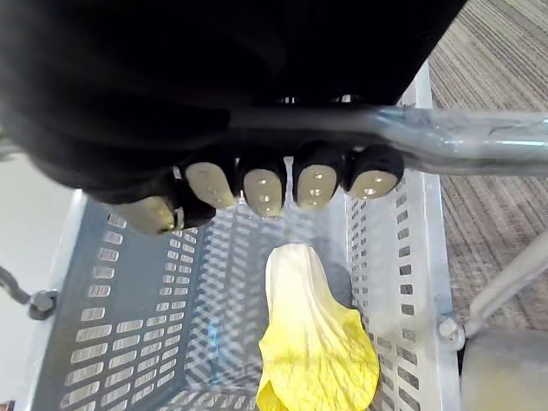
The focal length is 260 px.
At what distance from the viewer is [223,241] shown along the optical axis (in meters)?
0.367

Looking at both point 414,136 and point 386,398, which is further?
point 386,398

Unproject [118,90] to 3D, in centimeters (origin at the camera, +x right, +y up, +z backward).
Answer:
(-2.8, 2.1, -4.7)

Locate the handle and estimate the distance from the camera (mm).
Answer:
(482,133), 73 mm

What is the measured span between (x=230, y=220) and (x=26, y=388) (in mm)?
277

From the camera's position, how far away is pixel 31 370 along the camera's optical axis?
0.143m

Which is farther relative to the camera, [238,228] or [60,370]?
[238,228]

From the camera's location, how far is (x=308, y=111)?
0.245 ft

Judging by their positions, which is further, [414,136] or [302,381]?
[302,381]

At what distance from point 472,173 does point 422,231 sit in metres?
0.088

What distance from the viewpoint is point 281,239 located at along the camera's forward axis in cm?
36.2

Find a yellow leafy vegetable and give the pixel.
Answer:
(313, 344)

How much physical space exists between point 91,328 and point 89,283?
3.2 cm

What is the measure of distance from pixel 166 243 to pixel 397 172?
258 millimetres

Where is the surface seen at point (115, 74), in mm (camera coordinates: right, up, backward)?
(-27, 23, -45)

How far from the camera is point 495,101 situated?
565 millimetres

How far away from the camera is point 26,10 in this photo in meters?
0.036

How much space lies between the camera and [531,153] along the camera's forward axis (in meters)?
0.075

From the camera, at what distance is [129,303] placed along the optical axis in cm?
21.9
